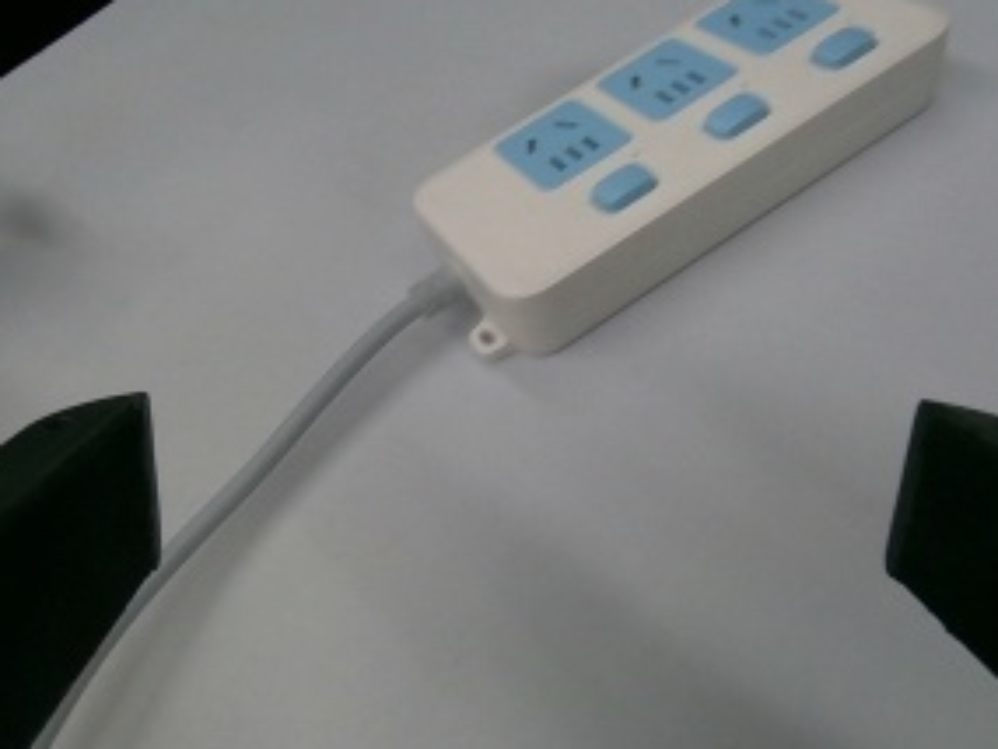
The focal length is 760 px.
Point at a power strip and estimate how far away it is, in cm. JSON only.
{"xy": [695, 127], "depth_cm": 23.1}
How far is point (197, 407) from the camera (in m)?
0.266
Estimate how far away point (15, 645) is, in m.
0.068
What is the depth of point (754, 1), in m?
0.262
